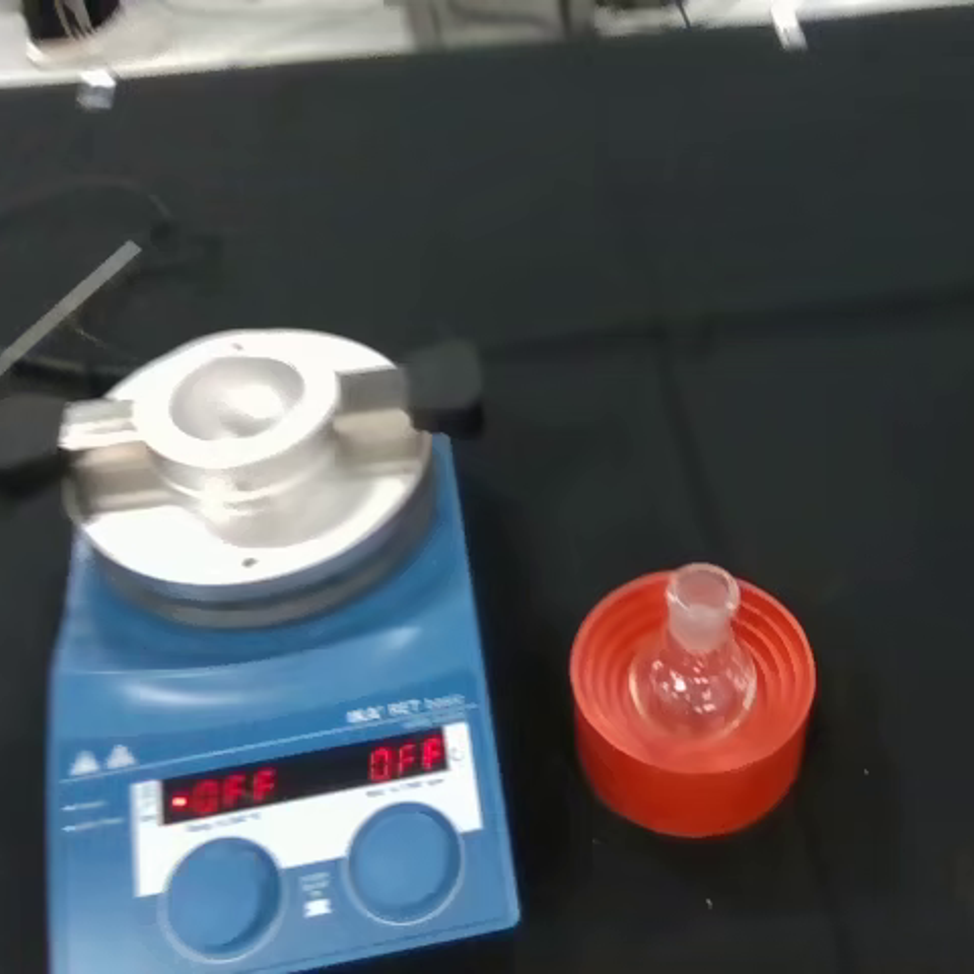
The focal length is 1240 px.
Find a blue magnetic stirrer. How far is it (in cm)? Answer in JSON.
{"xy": [268, 670], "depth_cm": 46.7}
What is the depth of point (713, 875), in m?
0.474
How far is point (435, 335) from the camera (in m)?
0.693
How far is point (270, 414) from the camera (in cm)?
49.6
